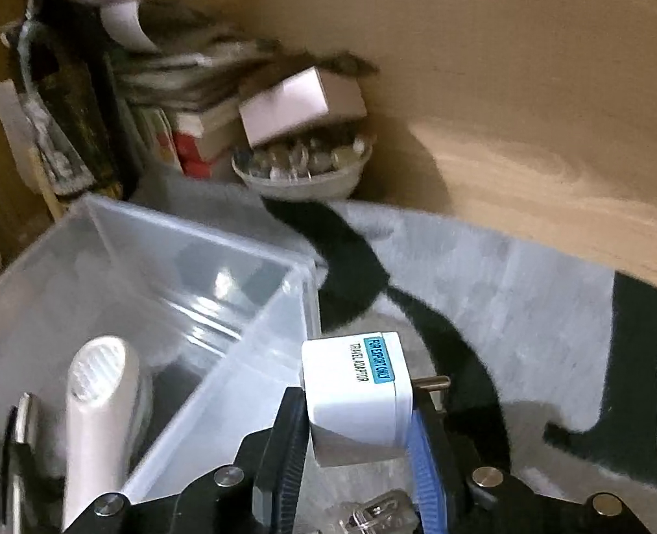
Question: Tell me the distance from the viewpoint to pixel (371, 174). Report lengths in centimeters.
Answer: 35.6

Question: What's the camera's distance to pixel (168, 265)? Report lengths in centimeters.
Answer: 20.6

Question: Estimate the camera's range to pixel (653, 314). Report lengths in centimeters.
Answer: 20.2

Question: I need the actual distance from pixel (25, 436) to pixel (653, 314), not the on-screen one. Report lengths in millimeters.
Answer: 398

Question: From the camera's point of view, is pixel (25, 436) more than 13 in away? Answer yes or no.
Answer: no

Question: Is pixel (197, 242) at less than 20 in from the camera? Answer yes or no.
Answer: yes

